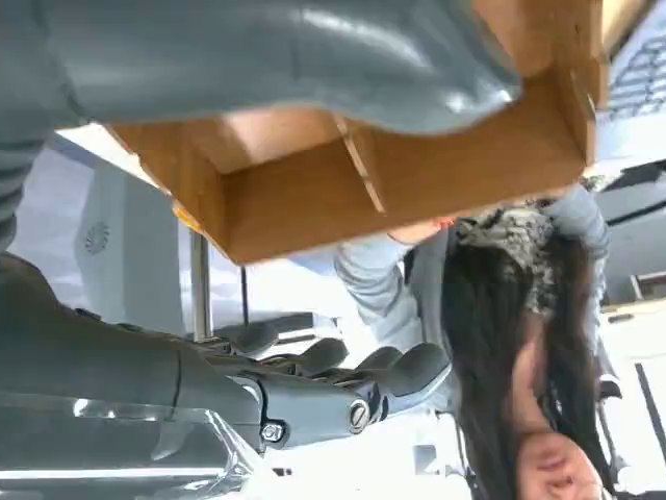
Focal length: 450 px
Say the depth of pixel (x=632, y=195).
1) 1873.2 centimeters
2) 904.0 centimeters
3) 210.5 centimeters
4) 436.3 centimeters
3
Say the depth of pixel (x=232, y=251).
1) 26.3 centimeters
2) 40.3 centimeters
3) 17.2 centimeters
1
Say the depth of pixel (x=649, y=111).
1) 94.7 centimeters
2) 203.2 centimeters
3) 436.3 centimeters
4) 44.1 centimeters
4
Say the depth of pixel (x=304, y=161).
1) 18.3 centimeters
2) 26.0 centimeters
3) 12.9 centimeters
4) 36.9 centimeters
2
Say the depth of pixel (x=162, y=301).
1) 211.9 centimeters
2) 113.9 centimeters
2
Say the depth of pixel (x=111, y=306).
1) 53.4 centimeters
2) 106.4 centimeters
2
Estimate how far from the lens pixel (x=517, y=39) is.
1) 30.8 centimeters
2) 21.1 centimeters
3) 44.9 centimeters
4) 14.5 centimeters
2
